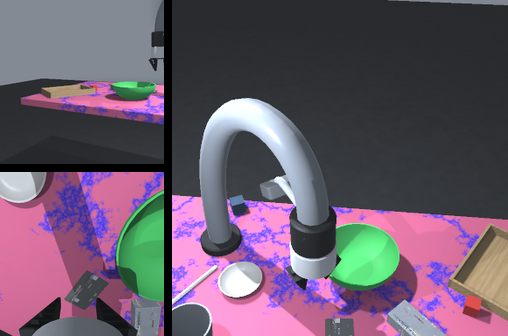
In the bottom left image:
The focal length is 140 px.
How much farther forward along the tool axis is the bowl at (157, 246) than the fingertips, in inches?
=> 3.8 in
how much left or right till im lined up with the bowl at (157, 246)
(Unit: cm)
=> right: 13.4 cm
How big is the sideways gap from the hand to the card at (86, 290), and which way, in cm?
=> right: 1.5 cm
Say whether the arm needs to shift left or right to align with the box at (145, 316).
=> right
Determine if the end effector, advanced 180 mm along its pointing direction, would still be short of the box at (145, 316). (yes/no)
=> no
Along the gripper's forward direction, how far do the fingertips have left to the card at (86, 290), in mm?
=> 102 mm
